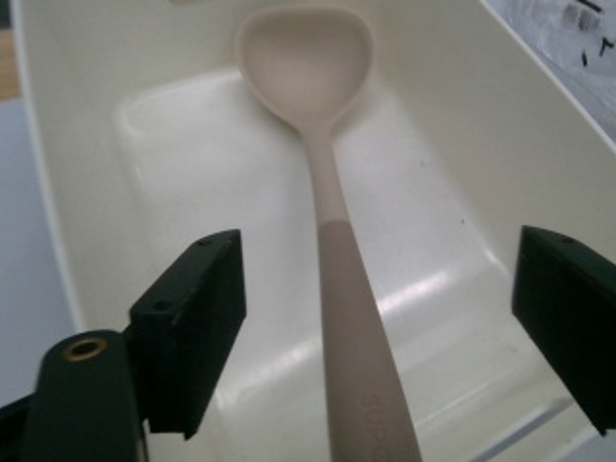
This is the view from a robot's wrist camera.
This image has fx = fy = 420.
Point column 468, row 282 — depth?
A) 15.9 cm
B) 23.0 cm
B
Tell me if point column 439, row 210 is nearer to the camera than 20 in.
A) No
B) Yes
B
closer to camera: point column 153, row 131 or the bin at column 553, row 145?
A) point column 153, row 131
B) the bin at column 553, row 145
B
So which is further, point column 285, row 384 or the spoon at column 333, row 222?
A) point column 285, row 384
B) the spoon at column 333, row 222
A
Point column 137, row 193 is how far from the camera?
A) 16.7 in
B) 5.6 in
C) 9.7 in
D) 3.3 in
C
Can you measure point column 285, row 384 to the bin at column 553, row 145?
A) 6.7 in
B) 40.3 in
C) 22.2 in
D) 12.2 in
A
